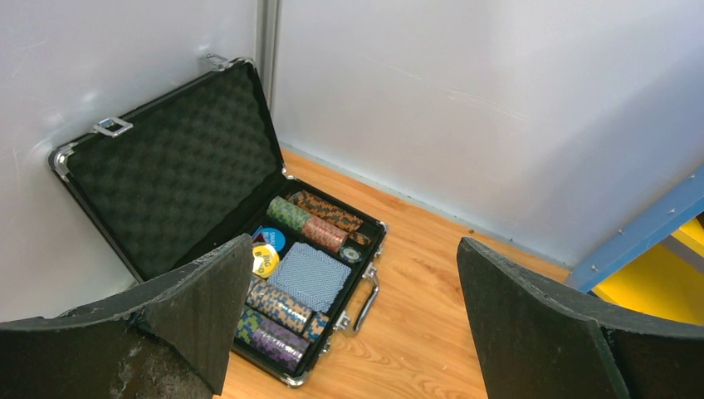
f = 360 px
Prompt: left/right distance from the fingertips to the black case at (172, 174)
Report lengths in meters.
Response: Left: 0.238 m.

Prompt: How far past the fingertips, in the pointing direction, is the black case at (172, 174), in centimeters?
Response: 23.3 cm.

